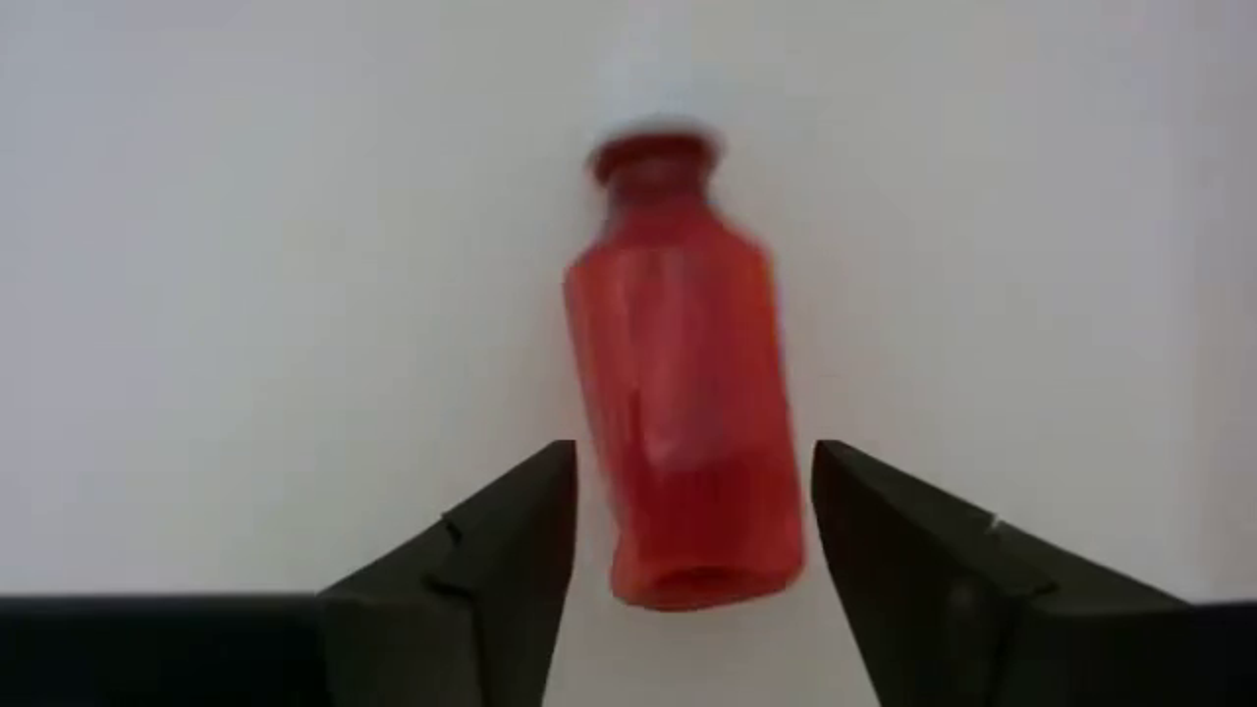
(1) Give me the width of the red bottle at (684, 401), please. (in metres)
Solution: 0.035 metres
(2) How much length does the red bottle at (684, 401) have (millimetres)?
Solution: 89 millimetres
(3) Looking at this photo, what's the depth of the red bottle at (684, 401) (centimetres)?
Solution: 10.3 centimetres
